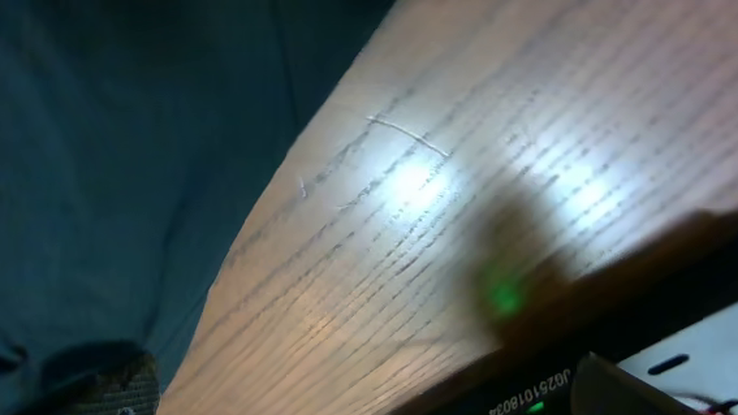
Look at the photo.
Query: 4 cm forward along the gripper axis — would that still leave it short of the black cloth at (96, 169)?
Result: Yes
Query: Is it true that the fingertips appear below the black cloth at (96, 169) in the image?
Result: Yes
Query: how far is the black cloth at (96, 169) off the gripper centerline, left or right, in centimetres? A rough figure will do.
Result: left by 11
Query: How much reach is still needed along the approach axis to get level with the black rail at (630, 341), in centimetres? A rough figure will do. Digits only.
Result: 6
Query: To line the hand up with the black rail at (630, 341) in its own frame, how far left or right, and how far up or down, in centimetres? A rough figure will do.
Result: right by 11, down by 4
